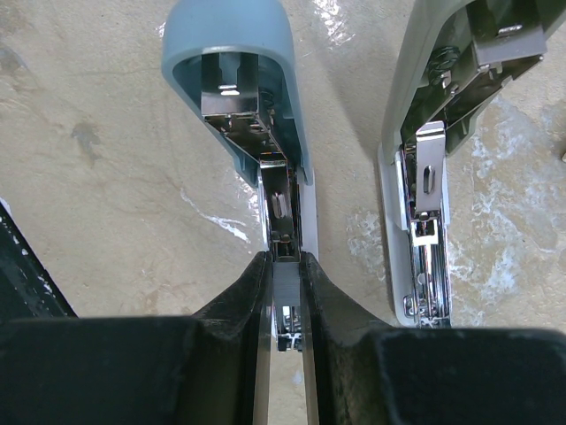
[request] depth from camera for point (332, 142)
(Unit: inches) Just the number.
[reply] 7.0
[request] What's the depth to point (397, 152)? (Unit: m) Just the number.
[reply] 0.142
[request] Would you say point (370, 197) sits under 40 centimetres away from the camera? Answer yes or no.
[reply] yes
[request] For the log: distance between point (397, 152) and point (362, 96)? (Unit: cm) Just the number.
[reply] 4.5
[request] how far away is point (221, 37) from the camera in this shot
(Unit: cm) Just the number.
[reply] 6.4
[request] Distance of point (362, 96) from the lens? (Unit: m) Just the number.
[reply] 0.171
